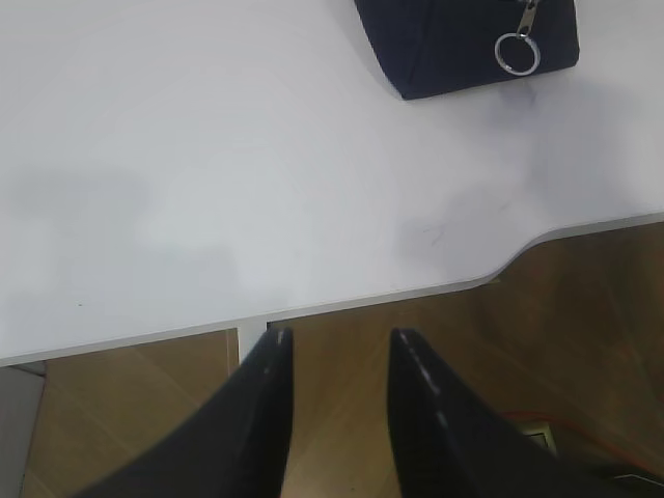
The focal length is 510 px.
Measured from the camera, the closer of pixel (x=50, y=475) and pixel (x=216, y=314) is pixel (x=216, y=314).
Measured from the camera, the closer of pixel (x=596, y=263) and pixel (x=188, y=422) is pixel (x=188, y=422).
Along the camera's viewing axis, pixel (x=33, y=170) is thirty-nine centimetres out.
From the viewpoint of this photo, pixel (x=217, y=200) is thirty-seven centimetres away.
The camera sees pixel (x=359, y=256) at a depth of thirty-four centimetres.
A string stretched from pixel (x=188, y=422) to pixel (x=33, y=170) would measure thirty-eight centimetres.
Pixel (x=50, y=475) and pixel (x=217, y=200) sit about ninety-seven centimetres from each other.
